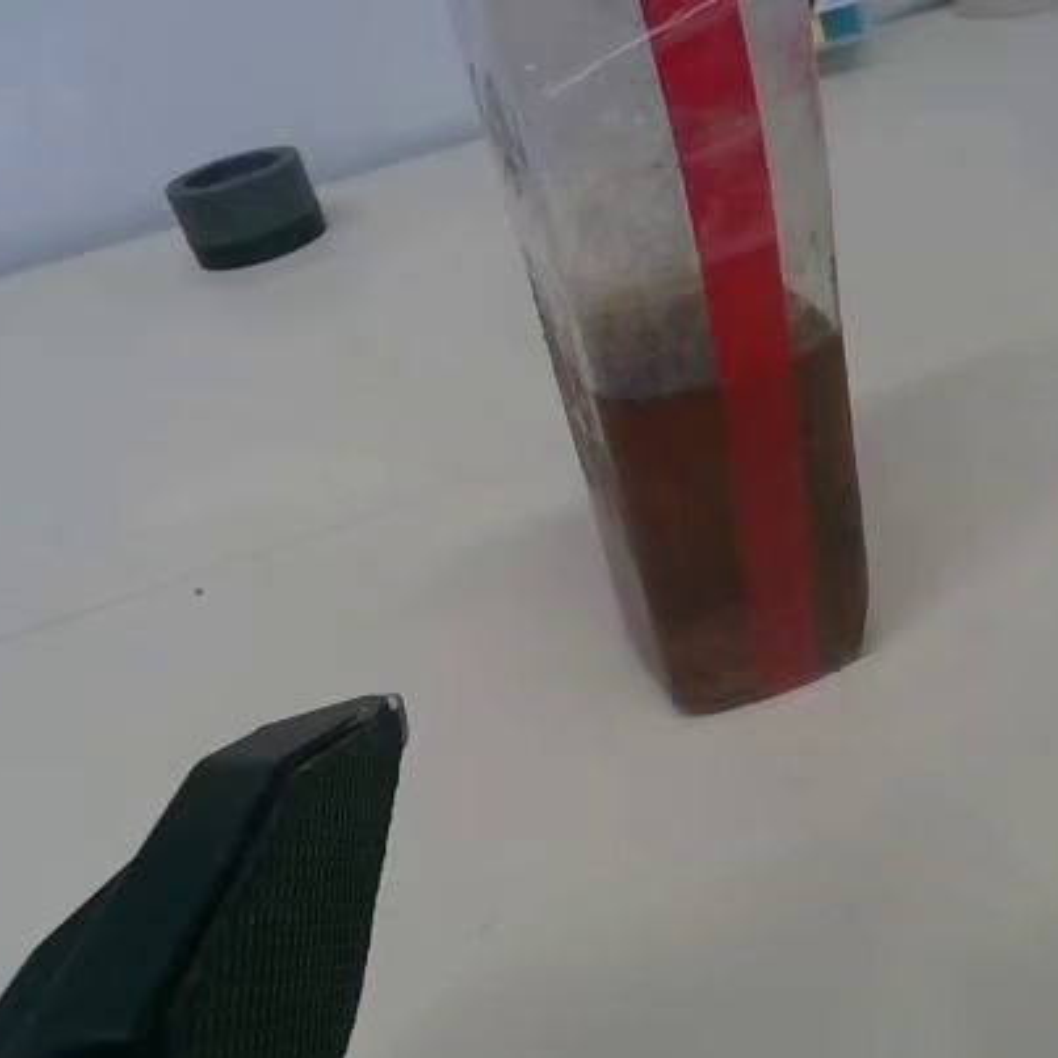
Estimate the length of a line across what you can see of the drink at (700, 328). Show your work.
True size ≈ 4.9 cm
Edges: (552, 365), (838, 294)
Size in pixels = √((838 − 552)² + (365 − 294)²) = 295 px
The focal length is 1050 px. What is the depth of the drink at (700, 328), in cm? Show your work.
Depth = focal length × true size / size in pixels = 1050 × 4.9 / 295 = 17.4 cm
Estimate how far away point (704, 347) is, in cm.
16.7
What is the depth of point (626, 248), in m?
0.157
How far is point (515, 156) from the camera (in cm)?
15.4
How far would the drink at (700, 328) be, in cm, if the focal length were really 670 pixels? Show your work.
Depth = focal length × true size / size in pixels = 670 × 4.9 / 295 = 11.1 cm
